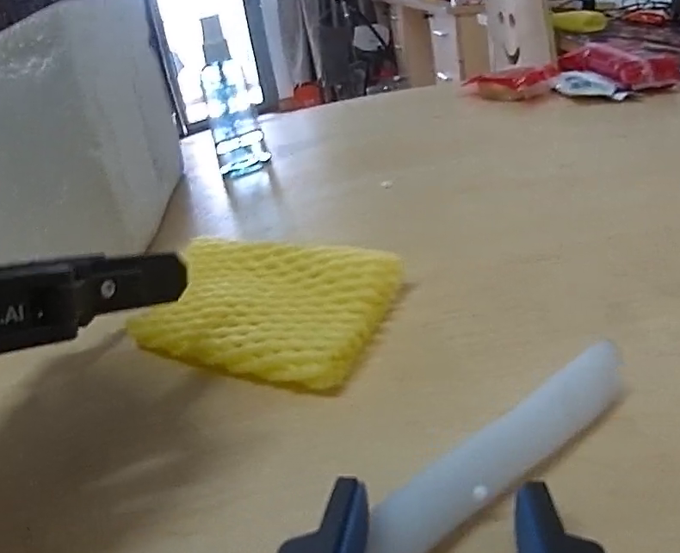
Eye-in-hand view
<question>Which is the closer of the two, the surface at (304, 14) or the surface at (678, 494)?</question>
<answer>surface at (678, 494)</answer>
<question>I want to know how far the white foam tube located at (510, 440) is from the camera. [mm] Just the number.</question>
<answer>133</answer>
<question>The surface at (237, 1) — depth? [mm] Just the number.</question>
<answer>3311</answer>
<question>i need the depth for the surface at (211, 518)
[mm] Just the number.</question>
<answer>145</answer>
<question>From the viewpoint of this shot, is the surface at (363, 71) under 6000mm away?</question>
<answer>Yep.</answer>
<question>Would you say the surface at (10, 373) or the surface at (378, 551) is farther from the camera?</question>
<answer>surface at (10, 373)</answer>
